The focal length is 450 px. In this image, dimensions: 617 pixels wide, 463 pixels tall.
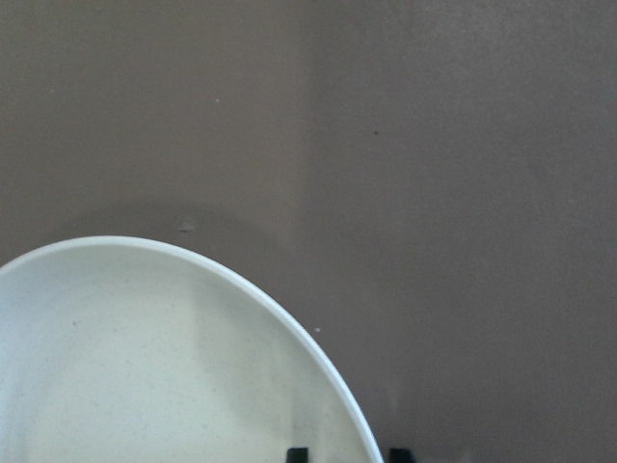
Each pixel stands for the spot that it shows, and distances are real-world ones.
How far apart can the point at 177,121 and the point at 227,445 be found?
12.5 centimetres

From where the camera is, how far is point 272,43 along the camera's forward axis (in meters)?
0.16

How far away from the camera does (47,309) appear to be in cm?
17.9

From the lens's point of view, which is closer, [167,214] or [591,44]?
[591,44]

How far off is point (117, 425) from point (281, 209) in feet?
0.36

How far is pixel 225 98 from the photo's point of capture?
0.553 feet

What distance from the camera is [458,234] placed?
0.480 ft

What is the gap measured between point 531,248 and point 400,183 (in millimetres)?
46

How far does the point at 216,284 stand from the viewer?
163 mm

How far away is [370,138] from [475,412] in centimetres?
9.8

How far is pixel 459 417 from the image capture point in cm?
14.7

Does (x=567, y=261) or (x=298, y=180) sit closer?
(x=567, y=261)

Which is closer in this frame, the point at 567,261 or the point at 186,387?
the point at 567,261

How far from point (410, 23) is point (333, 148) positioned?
0.158ft

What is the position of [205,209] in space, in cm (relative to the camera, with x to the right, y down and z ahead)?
(-4.0, -0.8, 17.1)

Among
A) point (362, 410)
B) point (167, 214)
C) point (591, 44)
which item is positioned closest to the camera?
point (591, 44)

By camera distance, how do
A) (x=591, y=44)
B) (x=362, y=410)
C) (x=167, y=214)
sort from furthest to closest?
(x=167, y=214) > (x=362, y=410) > (x=591, y=44)

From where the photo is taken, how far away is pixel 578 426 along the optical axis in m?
0.14

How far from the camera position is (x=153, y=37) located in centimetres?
17.6

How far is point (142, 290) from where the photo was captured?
17.2cm

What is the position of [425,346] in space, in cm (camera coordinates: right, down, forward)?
(3.9, 3.9, 15.0)

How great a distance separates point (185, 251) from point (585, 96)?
0.14m

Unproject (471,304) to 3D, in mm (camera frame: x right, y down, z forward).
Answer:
(53, 24, 146)
